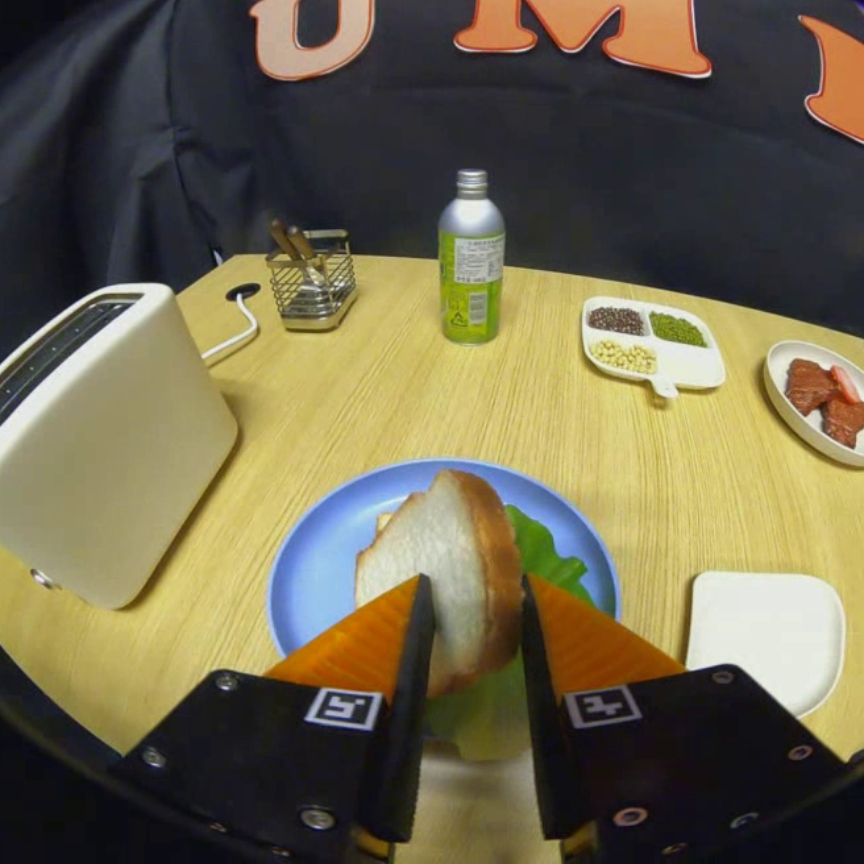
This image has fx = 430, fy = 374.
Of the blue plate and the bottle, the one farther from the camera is the bottle.
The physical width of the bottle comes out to 6 centimeters.
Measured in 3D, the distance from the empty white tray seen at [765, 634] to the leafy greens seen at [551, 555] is 17 centimeters.
